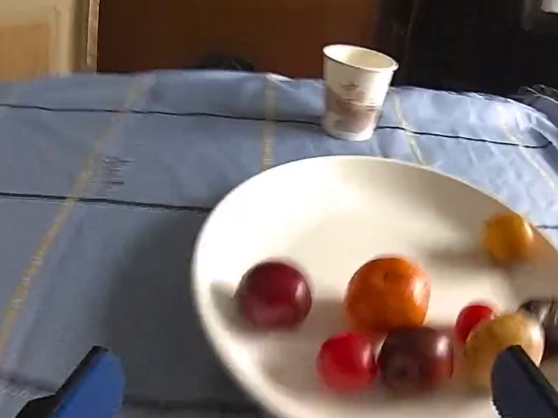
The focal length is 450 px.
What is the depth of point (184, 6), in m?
1.09
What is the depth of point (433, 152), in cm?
46.8
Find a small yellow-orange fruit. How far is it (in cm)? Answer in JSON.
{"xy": [508, 237], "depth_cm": 31.3}
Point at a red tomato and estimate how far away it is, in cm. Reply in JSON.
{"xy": [346, 361], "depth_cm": 21.1}
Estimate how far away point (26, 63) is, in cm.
101.3
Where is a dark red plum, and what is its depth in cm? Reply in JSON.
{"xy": [274, 295], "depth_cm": 23.7}
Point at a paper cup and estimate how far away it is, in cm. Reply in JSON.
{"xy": [357, 101], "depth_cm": 43.0}
